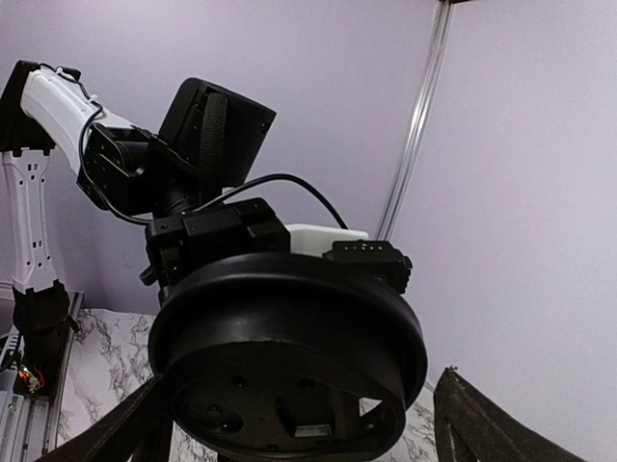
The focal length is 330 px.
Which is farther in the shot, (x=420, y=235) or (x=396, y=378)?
(x=420, y=235)

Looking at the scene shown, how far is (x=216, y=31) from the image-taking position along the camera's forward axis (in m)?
0.576

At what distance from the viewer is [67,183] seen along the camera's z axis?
0.556m

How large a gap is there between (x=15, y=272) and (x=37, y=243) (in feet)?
0.188

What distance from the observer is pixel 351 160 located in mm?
807

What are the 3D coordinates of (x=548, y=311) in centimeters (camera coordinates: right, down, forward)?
(45.2, 15.2, 47.9)

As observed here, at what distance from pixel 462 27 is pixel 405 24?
166 mm

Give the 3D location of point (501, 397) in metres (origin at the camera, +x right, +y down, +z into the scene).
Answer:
(0.399, 0.335, 0.518)

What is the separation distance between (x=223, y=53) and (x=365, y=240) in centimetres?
57.3

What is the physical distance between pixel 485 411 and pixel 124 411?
0.092 meters

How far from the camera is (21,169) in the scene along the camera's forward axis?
0.317 meters

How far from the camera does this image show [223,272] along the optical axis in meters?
0.075

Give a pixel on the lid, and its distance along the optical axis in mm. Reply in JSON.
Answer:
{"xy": [289, 356], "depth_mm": 66}

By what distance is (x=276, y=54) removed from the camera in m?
0.641

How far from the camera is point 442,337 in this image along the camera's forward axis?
2.256ft

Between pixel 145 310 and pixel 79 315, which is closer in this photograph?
pixel 79 315

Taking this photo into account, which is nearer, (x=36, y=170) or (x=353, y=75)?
(x=36, y=170)

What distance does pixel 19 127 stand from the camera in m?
0.297
